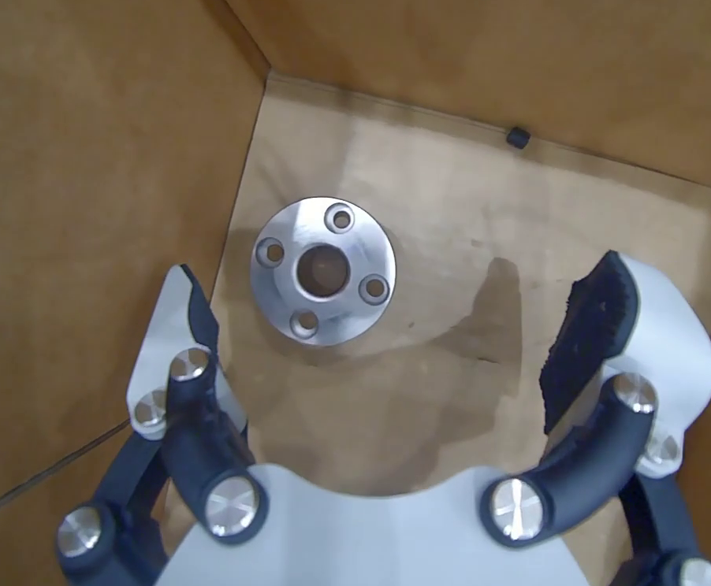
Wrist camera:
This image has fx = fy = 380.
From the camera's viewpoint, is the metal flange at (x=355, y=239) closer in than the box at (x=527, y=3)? no
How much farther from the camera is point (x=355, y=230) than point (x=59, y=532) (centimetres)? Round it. approximately 8 centimeters
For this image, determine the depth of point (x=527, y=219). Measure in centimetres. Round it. approximately 15 centimeters
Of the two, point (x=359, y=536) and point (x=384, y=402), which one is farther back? point (x=384, y=402)
